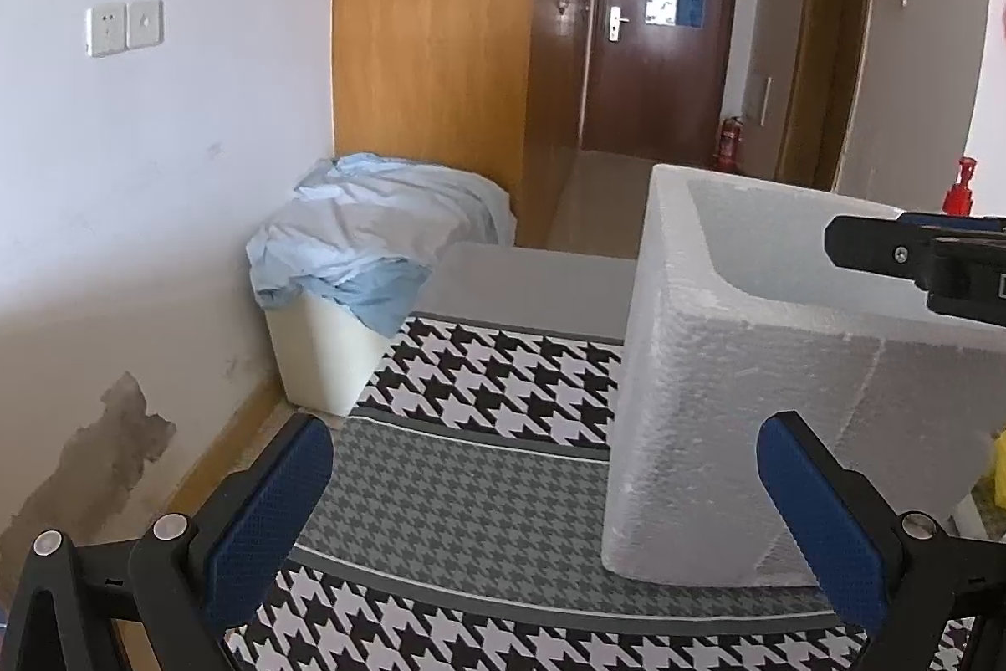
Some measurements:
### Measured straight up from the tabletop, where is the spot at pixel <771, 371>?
About 14.9cm

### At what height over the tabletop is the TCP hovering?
About 15.1cm

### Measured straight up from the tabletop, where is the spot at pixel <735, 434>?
About 12.0cm

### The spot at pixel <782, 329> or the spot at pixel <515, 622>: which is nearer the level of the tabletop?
The spot at pixel <515, 622>

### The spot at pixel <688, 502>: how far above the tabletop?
About 7.9cm

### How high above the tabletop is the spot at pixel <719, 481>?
About 9.5cm

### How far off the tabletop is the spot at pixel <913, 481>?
About 9.1cm

